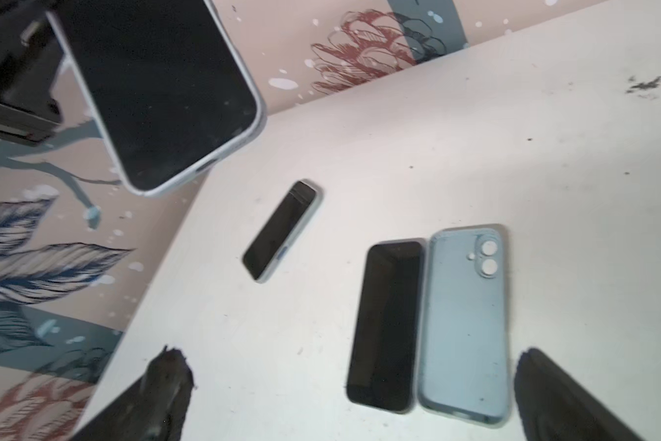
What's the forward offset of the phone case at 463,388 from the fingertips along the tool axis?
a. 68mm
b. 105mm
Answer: b
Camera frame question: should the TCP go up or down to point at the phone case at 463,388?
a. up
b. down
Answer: b
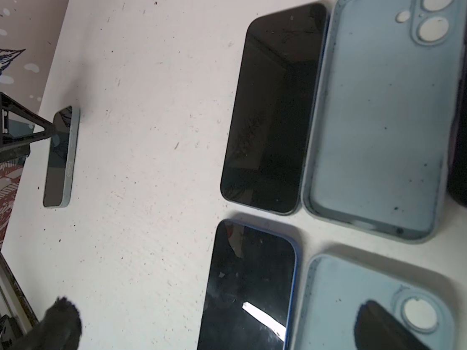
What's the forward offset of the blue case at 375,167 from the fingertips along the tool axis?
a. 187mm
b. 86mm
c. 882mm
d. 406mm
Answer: b
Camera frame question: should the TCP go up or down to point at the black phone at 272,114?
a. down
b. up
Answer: b
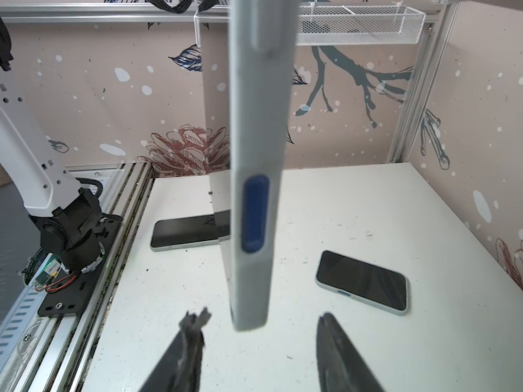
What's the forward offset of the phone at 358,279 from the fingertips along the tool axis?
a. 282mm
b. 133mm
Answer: a
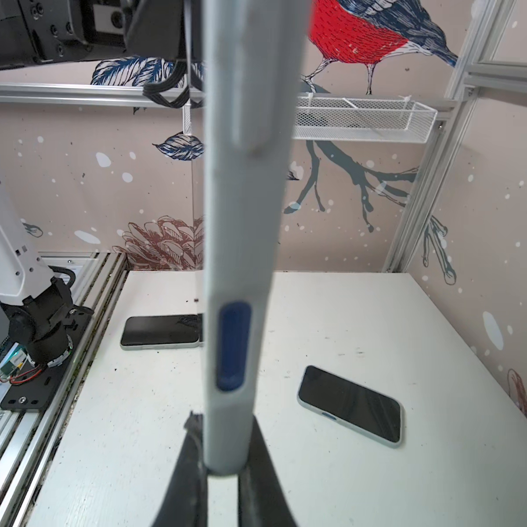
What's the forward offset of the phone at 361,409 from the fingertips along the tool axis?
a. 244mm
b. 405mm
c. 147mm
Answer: a
